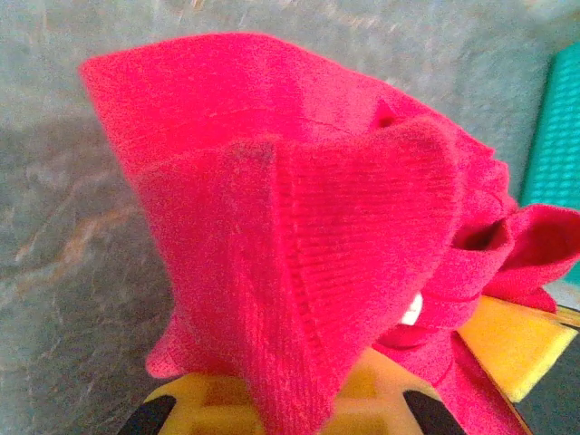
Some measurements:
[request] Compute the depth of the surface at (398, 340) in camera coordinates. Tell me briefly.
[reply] Measured from the camera, the surface at (398, 340) is 122 mm away.
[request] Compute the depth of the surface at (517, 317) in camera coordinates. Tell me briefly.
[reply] Measured from the camera, the surface at (517, 317) is 137 mm away.
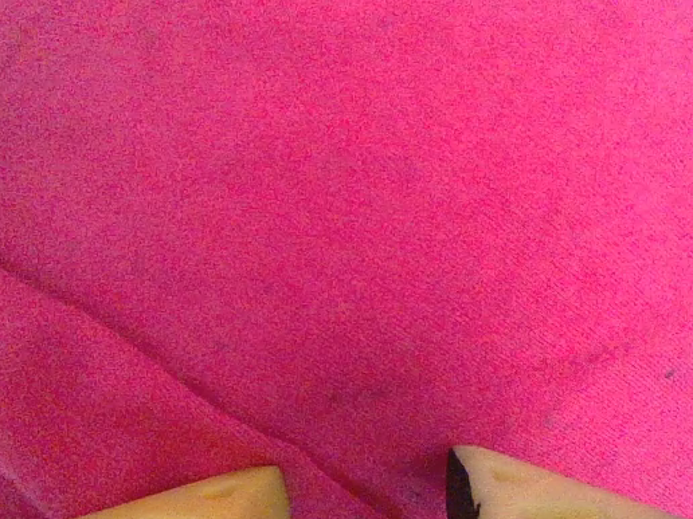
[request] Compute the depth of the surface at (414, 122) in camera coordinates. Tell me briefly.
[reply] Measured from the camera, the surface at (414, 122) is 82 mm away.
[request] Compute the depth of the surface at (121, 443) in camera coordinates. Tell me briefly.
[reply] Measured from the camera, the surface at (121, 443) is 82 mm away.
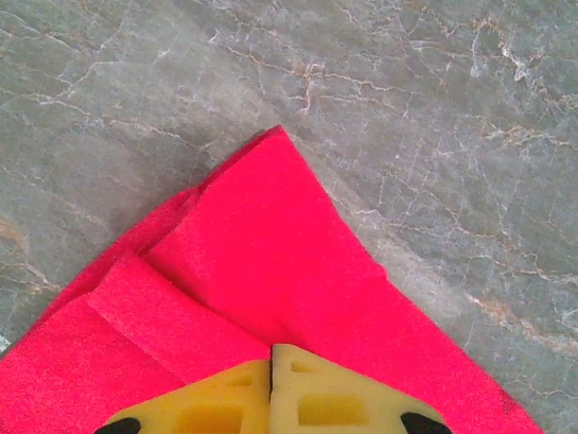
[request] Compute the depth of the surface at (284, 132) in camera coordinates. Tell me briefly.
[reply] Measured from the camera, the surface at (284, 132) is 180 mm away.
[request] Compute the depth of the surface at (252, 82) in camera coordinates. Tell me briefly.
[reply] Measured from the camera, the surface at (252, 82) is 176 mm away.
